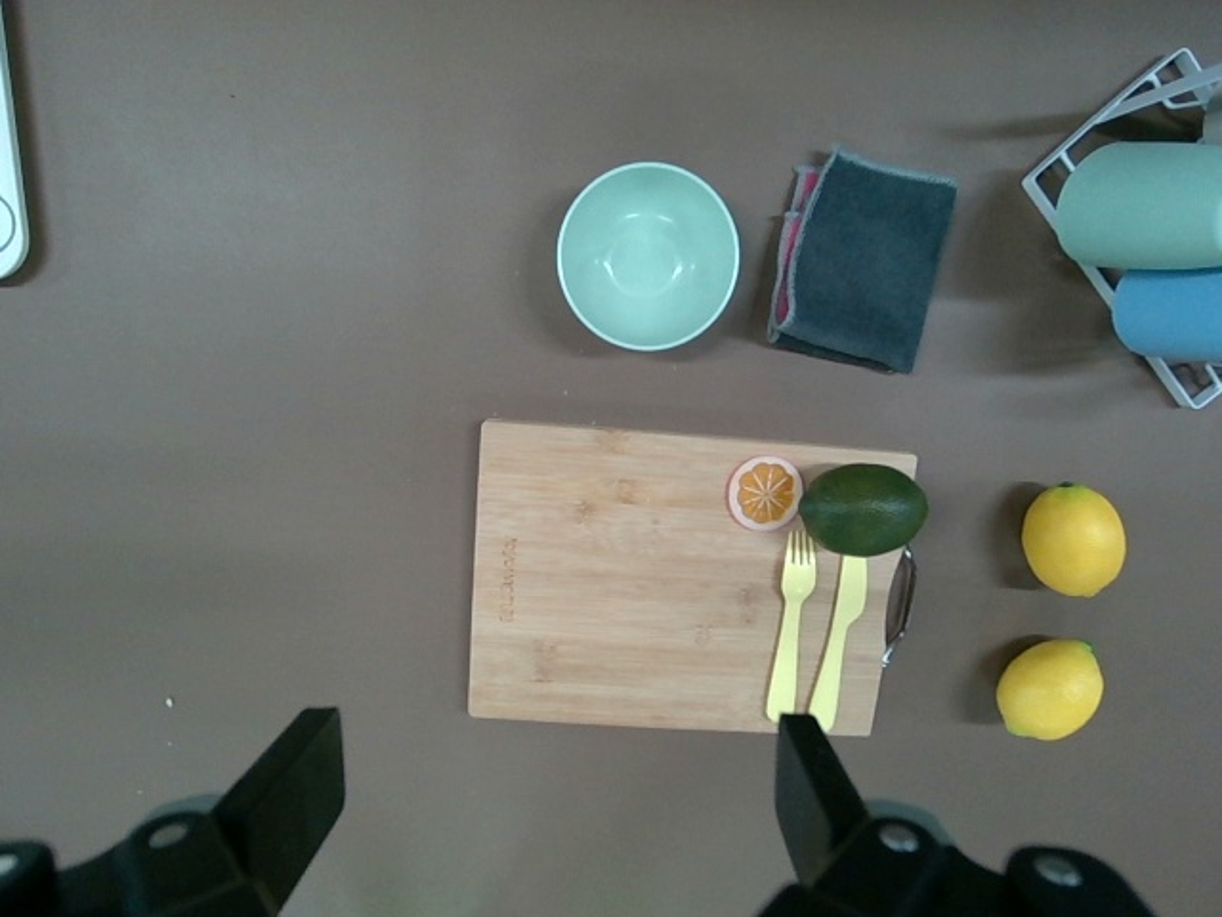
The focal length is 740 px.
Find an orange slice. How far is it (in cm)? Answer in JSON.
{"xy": [766, 486], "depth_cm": 55.6}
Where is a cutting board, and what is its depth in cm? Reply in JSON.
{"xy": [625, 602], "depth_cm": 57.4}
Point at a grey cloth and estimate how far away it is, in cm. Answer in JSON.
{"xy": [875, 220], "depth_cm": 52.0}
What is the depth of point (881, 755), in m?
0.618
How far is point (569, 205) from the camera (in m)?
0.529
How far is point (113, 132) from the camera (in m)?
0.509
